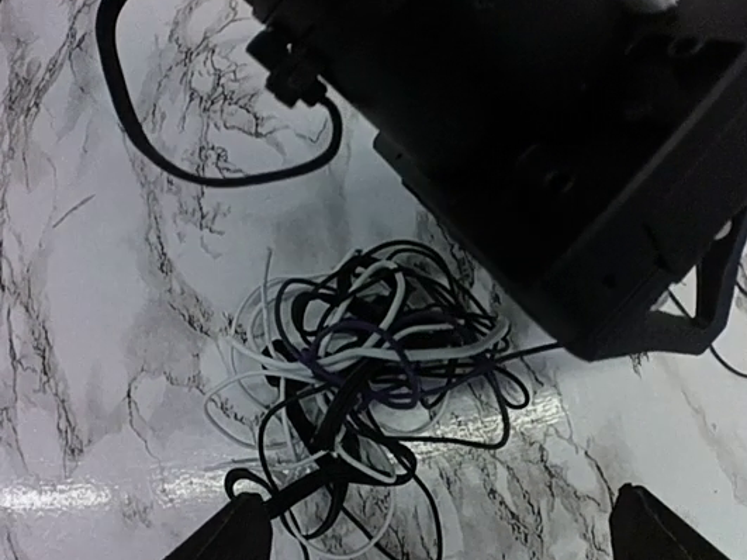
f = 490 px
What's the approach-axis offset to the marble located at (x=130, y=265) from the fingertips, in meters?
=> 0.12 m
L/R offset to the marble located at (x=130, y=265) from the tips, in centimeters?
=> left by 14 cm
